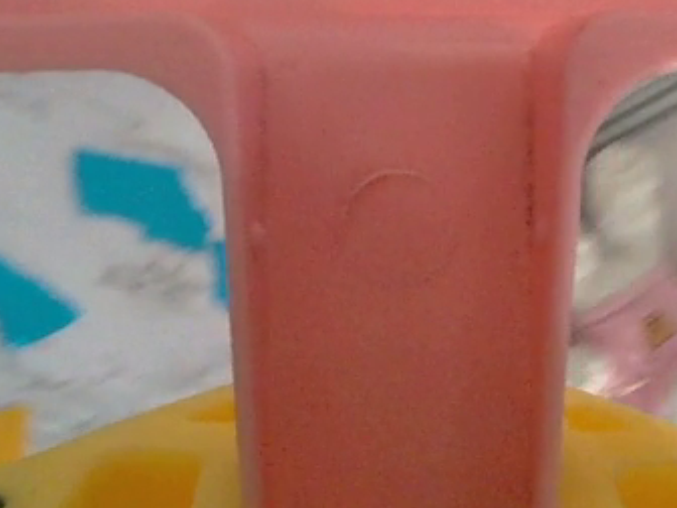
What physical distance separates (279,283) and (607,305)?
719mm

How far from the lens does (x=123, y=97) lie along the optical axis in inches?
20.86

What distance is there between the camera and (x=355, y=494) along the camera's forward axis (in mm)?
68

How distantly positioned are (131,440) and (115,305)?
1.338 ft

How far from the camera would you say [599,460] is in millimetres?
76

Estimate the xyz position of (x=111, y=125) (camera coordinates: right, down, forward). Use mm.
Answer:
(-146, -83, 516)

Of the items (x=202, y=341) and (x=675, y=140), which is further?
(x=675, y=140)

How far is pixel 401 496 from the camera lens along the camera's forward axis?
0.221 feet

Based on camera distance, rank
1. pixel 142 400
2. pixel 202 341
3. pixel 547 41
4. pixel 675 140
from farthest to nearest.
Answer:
pixel 675 140 → pixel 202 341 → pixel 142 400 → pixel 547 41

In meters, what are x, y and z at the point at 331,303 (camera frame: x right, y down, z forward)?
(0.000, 0.004, 0.062)

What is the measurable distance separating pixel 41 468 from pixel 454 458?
3.7cm

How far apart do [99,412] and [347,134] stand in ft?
1.370

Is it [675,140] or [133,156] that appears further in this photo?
[675,140]

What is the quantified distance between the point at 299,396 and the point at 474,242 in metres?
0.019

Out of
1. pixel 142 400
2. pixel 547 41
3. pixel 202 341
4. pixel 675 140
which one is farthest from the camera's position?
pixel 675 140

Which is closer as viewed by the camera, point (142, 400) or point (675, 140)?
point (142, 400)

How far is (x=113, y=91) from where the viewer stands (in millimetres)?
527

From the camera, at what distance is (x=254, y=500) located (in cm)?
6.7

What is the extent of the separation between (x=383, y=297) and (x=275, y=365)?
0.40 inches

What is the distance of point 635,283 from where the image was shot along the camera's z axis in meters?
0.738

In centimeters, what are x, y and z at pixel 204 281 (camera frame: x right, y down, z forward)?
(-8.5, 1.6, 52.0)

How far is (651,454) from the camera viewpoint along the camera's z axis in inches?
2.95

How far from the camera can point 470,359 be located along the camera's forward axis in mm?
63
